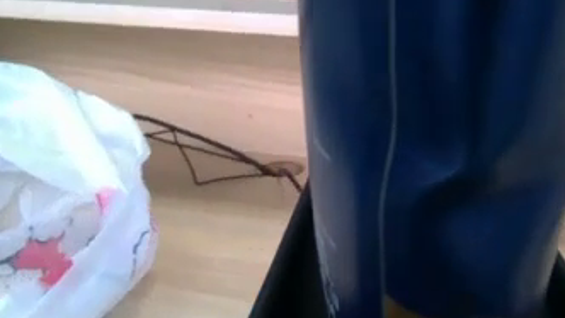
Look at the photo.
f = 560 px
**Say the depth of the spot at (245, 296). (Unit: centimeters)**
41.3

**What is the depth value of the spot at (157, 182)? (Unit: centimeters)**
60.6

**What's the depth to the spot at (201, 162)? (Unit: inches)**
25.5

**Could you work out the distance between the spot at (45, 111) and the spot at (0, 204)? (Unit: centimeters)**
11.8

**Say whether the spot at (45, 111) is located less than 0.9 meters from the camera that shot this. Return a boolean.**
True

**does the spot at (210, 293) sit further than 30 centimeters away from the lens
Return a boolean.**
True

